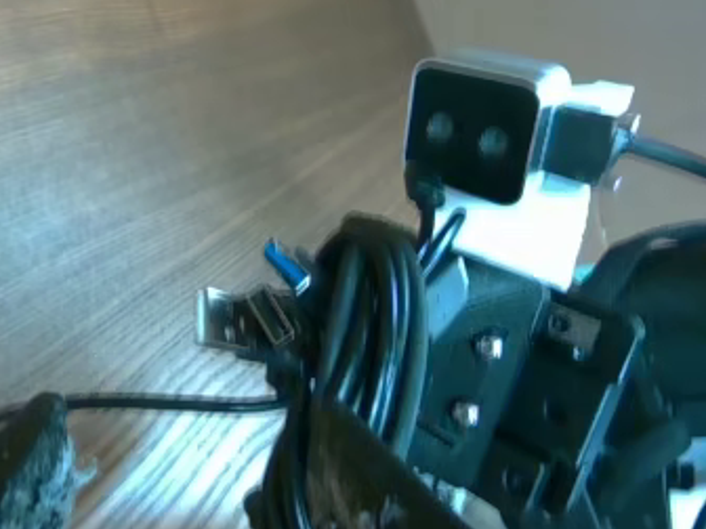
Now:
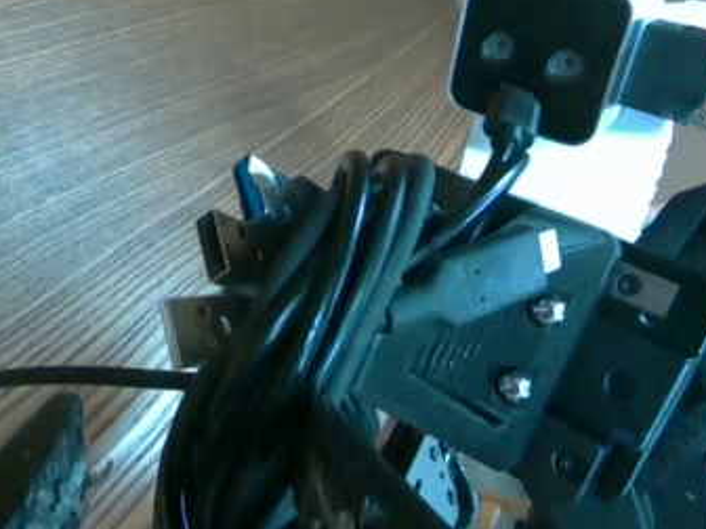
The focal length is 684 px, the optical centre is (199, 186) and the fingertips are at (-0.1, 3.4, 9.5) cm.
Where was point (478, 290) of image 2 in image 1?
[431, 329]
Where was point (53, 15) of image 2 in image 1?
[66, 89]
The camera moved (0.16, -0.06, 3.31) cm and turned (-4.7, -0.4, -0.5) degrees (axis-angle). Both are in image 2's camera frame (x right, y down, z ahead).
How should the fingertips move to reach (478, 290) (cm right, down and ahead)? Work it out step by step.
Same point in image 1: (431, 329)
Lens distortion: small
Without the rotation = (431, 329) rotated by (4.7, 0.4, 0.5) degrees = (432, 274)
Disparity in x = 432 - 478 = -46 px
Pixels from centre = 432 - 199 = 233 px
Depth = (focal length * move right - pixels from centre * move ahead) / disparity = (684 * 0.16 - 233 * 3.31) / (-46) = (109.44 - 771.23) / (-46) = -661.79 / (-46) = 14.4 cm
Right of the camera = (x - centre x) * depth / focal length = (478 - 199) * 14.4 / 684 = 5.9 cm
Down from the camera = (y - centre y) * depth / focal length = (290 - 186) * 14.4 / 684 = 2.2 cm
From the fingertips = (right, down, depth) - fingertips = (5.9, 2.2, 14.4) - (-0.1, 3.4, 9.5) = (6.0, -1.2, 4.9) cm
Would closing now pinch that exact spot? no
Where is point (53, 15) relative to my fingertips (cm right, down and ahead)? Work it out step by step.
Same point in image 1: (66, 89)
Lens distortion: small
Without the rotation = (66, 89) rotated by (4.7, 0.4, 0.5) degrees = (70, 30)
Disparity in x = 70 - 53 = 17 px
Pixels from centre = 70 - 199 = -129 px
Depth = (focal length * move right - pixels from centre * move ahead) / disparity = (684 * 0.16 - (-129) * 3.31) / 17 = (109.44 - (-426.99)) / 17 = 536.43 / 17 = 31.6 cm
Right of the camera = (x - centre x) * depth / focal length = (53 - 199) * 31.6 / 684 = -6.7 cm
Down from the camera = (y - centre y) * depth / focal length = (15 - 186) * 31.6 / 684 = -7.9 cm
From the fingertips = (right, down, depth) - fingertips = (-6.7, -7.9, 31.6) - (-0.1, 3.4, 9.5) = (-6.6, -11.3, 22.1) cm
Would closing now pinch that exact spot? no
